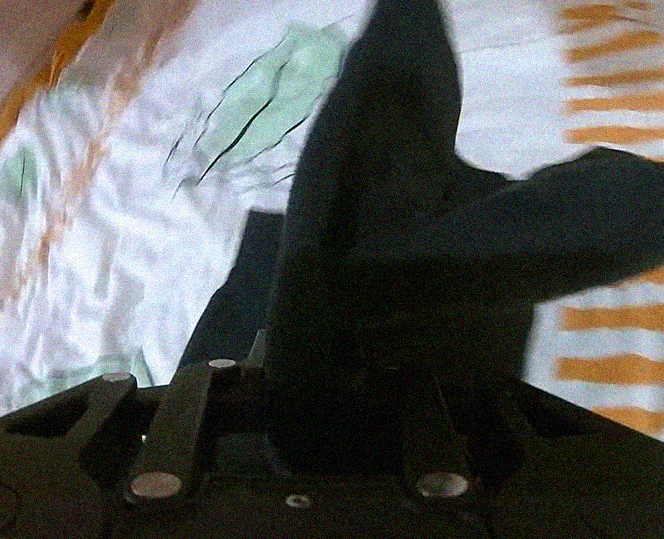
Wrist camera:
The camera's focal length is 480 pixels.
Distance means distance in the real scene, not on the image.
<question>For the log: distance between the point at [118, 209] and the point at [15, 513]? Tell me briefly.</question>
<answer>Somewhere around 643mm.</answer>
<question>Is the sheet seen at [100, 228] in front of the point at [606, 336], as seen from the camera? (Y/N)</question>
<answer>N.</answer>
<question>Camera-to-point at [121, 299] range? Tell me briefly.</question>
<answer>508mm.</answer>
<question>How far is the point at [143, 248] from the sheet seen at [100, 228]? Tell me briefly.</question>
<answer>The distance is about 129mm.</answer>
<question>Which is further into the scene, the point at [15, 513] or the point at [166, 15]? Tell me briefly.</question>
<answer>That would be the point at [166, 15].</answer>
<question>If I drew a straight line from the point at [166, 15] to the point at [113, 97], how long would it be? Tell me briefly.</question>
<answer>It comes to 268mm.</answer>
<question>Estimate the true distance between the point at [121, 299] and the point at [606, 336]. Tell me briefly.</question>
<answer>Straight line: 473mm.</answer>
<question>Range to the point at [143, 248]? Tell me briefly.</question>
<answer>I'd estimate 541mm.</answer>
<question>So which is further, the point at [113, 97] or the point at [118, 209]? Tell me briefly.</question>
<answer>The point at [113, 97] is the more distant one.</answer>
